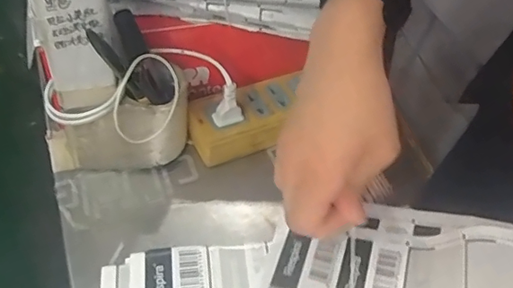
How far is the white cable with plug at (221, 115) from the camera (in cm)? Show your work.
Edges: (48, 116), (230, 77)
Physical span ~ 14.2 cm
Span in the image = sqrt((230 - 48)**2 + (116 - 77)**2) = 186 px
Focal length ~ 520 px
Depth = focal length * physical span / span in the image = 520 * 14.2 / 186 = 39.7 cm
